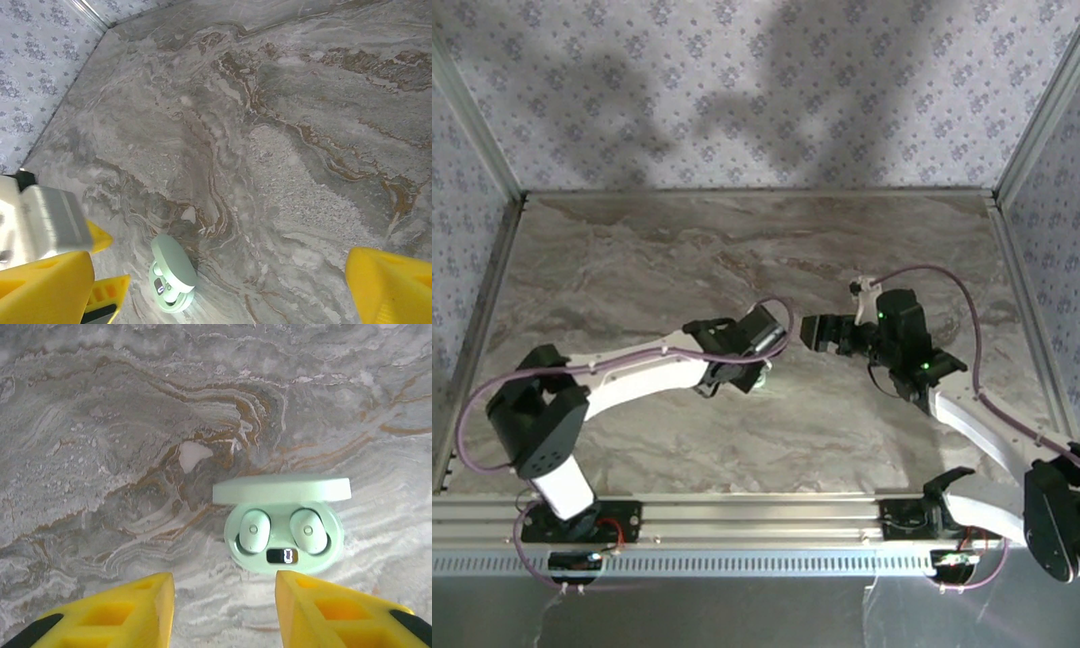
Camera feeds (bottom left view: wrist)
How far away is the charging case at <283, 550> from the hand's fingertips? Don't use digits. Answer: Five centimetres
